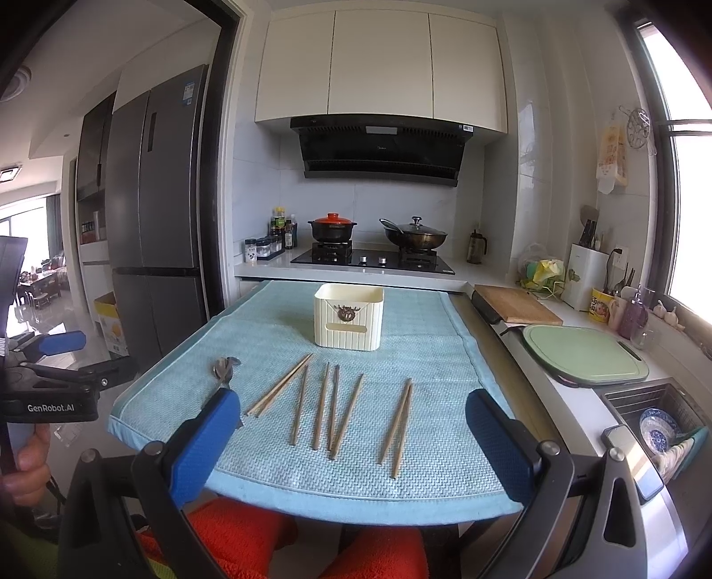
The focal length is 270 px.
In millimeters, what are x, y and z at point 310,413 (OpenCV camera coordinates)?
(-71, 181, 443)

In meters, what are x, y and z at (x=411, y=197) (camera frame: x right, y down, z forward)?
(0.354, -0.657, 1.512)

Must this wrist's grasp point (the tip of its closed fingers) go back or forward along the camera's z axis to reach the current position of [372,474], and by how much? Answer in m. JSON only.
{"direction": "forward", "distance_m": 0.200}

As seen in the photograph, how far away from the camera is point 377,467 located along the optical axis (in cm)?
34.0

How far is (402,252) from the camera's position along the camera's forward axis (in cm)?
131.0

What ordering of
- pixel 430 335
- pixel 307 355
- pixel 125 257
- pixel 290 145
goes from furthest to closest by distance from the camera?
pixel 290 145, pixel 125 257, pixel 430 335, pixel 307 355

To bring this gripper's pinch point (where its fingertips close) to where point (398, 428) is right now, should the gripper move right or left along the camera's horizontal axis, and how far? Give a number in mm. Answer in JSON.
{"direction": "right", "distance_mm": 76}

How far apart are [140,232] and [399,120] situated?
4.752ft

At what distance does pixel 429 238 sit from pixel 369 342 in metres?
0.774

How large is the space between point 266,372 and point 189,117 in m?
1.219

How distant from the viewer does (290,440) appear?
383 mm

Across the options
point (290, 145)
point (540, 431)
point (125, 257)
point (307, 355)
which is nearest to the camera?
point (540, 431)

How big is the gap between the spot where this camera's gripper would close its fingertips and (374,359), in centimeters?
50.0

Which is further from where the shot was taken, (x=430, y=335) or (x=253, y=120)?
(x=253, y=120)

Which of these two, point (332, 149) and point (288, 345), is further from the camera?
point (332, 149)

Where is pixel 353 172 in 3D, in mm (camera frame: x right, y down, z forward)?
(12, -770, 1414)

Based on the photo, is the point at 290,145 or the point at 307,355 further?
the point at 290,145

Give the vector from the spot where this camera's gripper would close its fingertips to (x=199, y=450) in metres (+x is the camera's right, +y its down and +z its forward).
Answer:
(-0.057, 0.015, -0.051)

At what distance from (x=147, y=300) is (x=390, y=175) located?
61.81 inches

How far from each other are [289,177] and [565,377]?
1692 millimetres

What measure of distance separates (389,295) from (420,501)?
31.36 inches

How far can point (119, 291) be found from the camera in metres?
1.288

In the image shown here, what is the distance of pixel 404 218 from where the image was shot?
1.562m

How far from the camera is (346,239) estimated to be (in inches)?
54.08

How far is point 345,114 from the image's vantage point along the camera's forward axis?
1057mm

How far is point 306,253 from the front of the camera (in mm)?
1448

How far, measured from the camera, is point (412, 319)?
0.845 m
